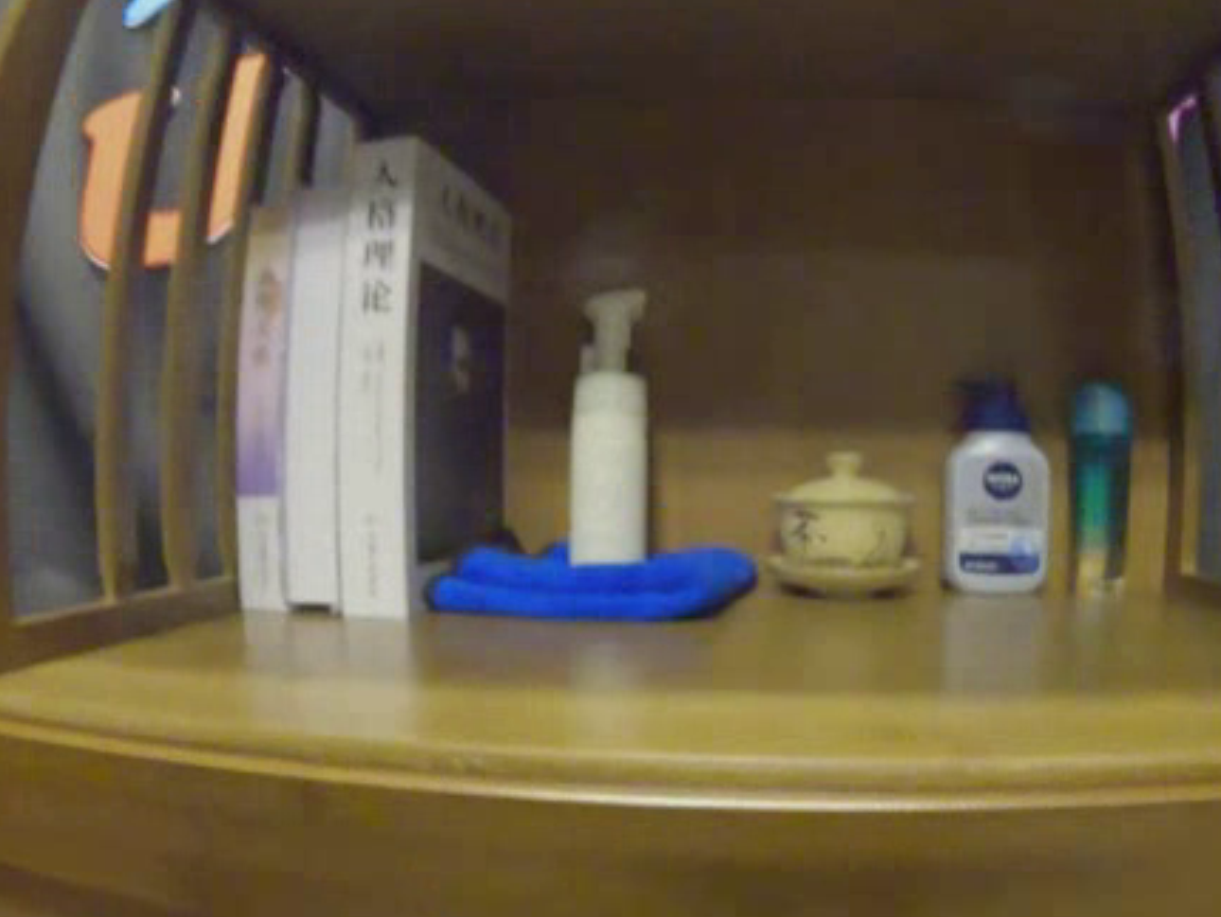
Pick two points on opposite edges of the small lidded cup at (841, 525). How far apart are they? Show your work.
Physical size ≈ 7.6 cm
Edge pixels: (770, 525), (912, 525)
Size in the image = 912 - 770 = 142 px
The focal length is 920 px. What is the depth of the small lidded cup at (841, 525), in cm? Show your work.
Depth = focal length * physical size / size in the image = 920 * 7.6 / 142 = 49.2 cm
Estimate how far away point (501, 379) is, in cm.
55.5
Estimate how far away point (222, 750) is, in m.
0.232
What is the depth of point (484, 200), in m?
0.488
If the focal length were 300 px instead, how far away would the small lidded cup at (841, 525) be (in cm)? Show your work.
Depth = focal length * physical size / size in the image = 300 * 7.6 / 142 = 16.1 cm
